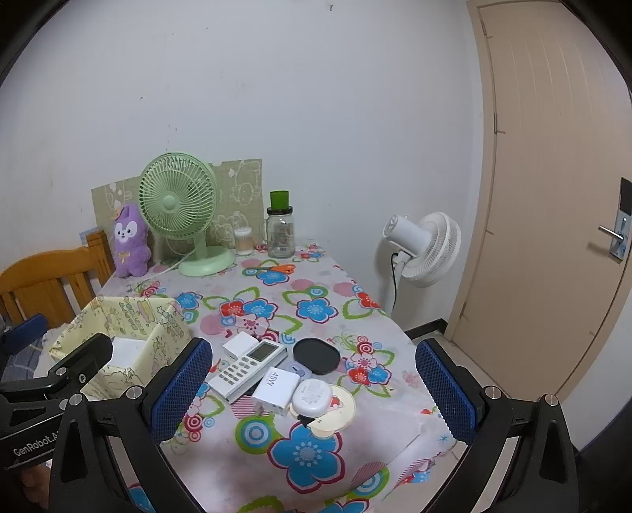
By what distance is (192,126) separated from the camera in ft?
1.846

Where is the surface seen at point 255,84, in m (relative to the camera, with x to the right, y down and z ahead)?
(-0.177, -0.564, 0.562)

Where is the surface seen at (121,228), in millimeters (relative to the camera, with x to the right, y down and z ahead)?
(-567, -123, 546)

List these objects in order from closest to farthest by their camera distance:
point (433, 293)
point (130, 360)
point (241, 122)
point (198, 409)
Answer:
point (198, 409), point (130, 360), point (241, 122), point (433, 293)

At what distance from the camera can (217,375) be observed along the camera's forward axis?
292mm

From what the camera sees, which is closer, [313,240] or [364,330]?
[364,330]

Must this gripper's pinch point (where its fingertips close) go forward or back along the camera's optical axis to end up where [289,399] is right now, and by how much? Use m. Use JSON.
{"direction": "forward", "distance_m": 0.138}

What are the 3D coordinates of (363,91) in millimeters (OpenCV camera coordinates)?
(172, -619, 663)

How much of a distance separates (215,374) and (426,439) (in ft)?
0.992

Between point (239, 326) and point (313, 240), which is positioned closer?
point (239, 326)

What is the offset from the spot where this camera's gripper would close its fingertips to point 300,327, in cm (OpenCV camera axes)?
(-2.4, 6.4, 29.4)

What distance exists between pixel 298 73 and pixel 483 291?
4.201ft

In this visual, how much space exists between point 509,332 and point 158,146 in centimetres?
163.0

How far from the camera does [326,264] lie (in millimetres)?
651

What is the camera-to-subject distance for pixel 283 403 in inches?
10.12

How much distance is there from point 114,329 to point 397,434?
49.2cm

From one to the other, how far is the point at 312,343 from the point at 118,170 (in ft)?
2.482

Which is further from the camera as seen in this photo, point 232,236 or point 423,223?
point 423,223

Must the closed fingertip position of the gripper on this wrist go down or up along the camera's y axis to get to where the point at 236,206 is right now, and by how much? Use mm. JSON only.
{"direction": "up", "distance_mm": 237}

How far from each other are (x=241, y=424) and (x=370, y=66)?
3.383ft

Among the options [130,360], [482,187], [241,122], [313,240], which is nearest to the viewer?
[130,360]

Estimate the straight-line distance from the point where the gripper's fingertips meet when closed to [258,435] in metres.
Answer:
0.203

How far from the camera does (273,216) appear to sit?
641mm

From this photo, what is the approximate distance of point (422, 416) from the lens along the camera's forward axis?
24.8 cm

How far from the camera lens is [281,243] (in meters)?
0.669

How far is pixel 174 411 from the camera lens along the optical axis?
0.067m

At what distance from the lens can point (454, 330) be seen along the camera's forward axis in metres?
1.277
